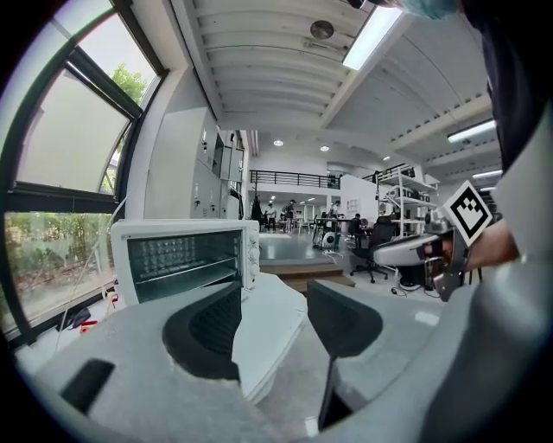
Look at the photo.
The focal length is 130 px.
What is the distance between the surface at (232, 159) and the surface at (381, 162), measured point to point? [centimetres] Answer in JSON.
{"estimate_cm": 569.4}
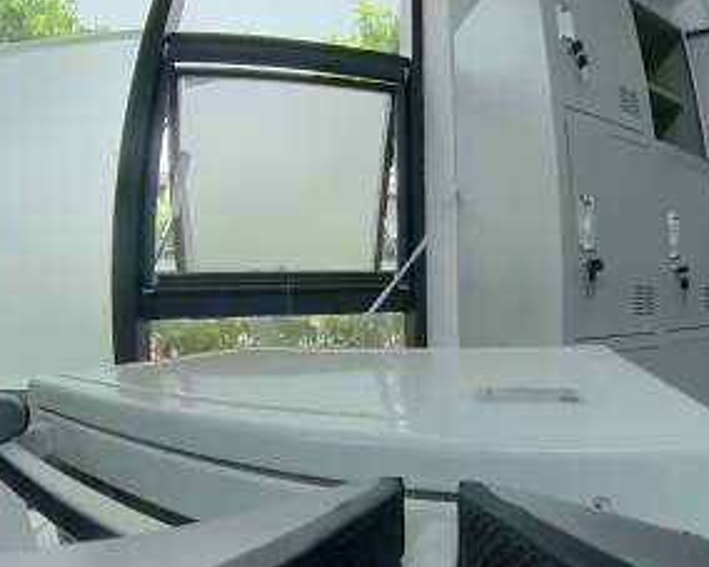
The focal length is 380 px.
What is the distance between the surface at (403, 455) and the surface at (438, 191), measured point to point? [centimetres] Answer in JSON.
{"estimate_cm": 109.4}
